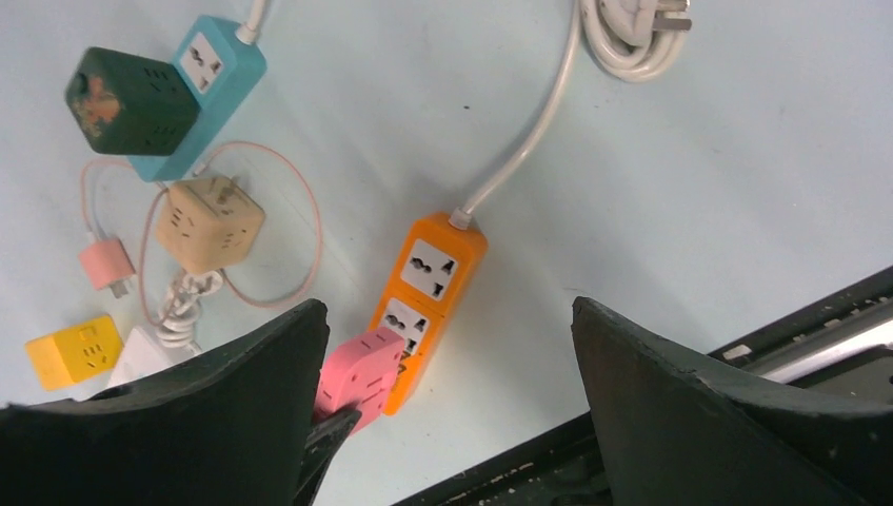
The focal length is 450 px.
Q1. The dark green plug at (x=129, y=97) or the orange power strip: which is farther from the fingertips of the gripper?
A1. The dark green plug.

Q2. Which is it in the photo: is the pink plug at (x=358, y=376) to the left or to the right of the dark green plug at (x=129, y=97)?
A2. Right.

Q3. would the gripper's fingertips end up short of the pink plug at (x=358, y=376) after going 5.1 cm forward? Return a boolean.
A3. False

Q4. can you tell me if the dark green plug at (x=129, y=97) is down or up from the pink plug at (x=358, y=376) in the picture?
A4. Up.

